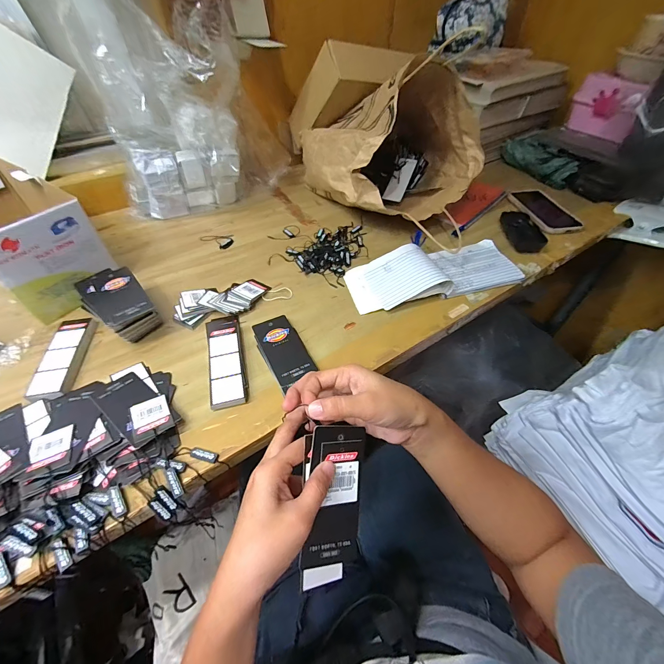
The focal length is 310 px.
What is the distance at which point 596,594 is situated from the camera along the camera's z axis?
23.0 cm

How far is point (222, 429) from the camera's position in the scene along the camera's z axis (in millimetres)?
341

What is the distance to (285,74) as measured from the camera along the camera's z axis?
678 millimetres

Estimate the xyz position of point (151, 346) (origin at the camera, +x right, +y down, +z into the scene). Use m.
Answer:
(-0.243, 0.020, 0.419)

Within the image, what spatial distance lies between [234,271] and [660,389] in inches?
28.89

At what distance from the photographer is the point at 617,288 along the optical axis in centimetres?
92.5

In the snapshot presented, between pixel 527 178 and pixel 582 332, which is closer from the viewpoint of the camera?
pixel 527 178

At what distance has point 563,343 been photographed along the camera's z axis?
3.646 ft

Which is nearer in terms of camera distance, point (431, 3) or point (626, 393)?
point (626, 393)

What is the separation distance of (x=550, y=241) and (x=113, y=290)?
2.354ft

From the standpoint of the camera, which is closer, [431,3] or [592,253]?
[431,3]

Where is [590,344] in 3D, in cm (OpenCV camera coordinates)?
(88.4, 4.4, 106.7)

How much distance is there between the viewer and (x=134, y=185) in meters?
0.587

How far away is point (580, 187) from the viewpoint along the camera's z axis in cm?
69.5

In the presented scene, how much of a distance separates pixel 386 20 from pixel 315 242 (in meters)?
0.605

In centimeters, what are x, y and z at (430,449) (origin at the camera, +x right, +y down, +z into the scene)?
(8.6, 10.3, 27.4)

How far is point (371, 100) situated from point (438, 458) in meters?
0.602

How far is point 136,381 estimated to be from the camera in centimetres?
37.2

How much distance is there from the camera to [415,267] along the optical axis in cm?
48.0

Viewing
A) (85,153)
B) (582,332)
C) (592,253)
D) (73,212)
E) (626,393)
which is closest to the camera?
(73,212)

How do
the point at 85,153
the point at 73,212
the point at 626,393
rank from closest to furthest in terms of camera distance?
the point at 73,212 < the point at 626,393 < the point at 85,153

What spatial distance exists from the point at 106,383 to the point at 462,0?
1.010 metres

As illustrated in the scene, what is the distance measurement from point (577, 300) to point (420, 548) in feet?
3.246
